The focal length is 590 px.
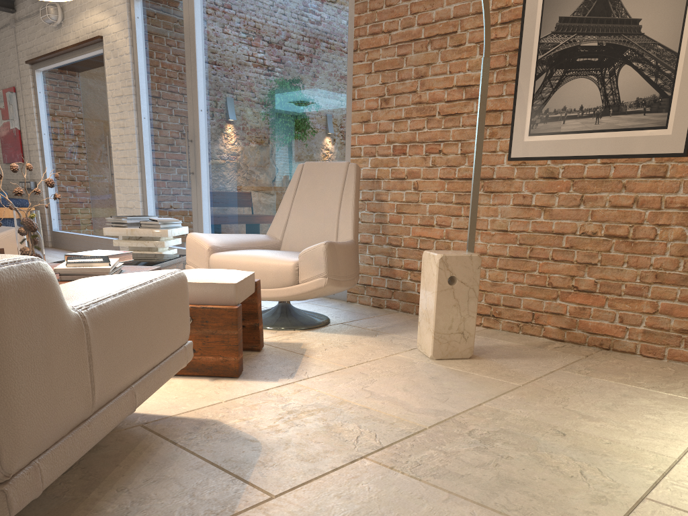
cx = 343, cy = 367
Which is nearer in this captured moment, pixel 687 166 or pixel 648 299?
pixel 687 166

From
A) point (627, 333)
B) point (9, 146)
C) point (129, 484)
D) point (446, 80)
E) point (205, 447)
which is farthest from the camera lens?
point (9, 146)

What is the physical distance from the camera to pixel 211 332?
248cm

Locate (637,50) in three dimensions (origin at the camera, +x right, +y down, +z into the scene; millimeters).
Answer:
(1401, -1515, 2798)

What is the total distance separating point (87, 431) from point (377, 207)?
3.14 metres

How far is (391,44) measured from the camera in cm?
374

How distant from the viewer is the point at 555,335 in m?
3.36

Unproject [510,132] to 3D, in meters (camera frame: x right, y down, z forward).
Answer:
(0.94, -1.31, 3.28)

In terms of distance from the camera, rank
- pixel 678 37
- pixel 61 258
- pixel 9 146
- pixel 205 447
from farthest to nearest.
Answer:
pixel 9 146 > pixel 61 258 > pixel 678 37 > pixel 205 447

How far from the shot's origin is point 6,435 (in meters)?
1.01

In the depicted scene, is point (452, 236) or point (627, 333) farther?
point (452, 236)

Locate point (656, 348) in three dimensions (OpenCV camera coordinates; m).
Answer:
(1.60, -0.10, 3.01)

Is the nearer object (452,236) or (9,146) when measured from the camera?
(452,236)

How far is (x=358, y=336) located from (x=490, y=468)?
5.61 feet

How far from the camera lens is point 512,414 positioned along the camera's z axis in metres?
2.18

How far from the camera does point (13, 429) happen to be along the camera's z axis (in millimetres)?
1030

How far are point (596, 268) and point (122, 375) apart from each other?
2.59 m

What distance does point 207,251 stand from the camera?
3457 millimetres

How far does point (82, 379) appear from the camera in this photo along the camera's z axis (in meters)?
1.26

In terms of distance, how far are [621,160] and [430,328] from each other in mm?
1294

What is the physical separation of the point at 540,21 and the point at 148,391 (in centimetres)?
284

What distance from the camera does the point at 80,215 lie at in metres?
7.41

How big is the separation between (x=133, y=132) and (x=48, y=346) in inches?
223
